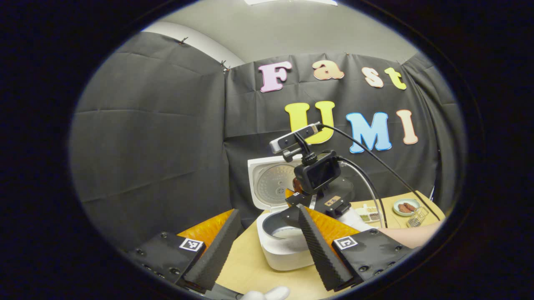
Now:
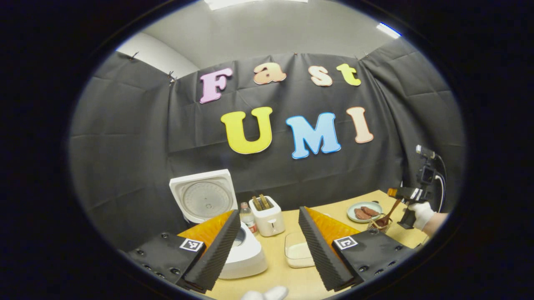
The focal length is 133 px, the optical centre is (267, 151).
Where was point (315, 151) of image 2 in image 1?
[370, 148]
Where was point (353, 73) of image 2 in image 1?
[399, 77]
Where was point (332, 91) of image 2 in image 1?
[383, 93]
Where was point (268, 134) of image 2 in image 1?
[331, 127]
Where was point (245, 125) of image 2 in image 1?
[309, 116]
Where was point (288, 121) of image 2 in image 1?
[348, 116]
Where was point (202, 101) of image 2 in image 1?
[262, 90]
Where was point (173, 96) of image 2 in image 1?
[230, 83]
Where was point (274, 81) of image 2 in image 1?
[334, 78]
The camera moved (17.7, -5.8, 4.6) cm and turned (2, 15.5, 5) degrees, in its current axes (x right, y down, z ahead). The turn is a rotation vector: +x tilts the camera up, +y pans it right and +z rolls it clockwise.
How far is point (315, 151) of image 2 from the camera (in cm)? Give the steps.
In image 1: (370, 148)
Lens distortion: too large to triangulate
Estimated depth ≈ 87.2 cm
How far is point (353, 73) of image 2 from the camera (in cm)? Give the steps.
In image 1: (399, 77)
Lens distortion: too large to triangulate
Estimated depth ≈ 81.7 cm
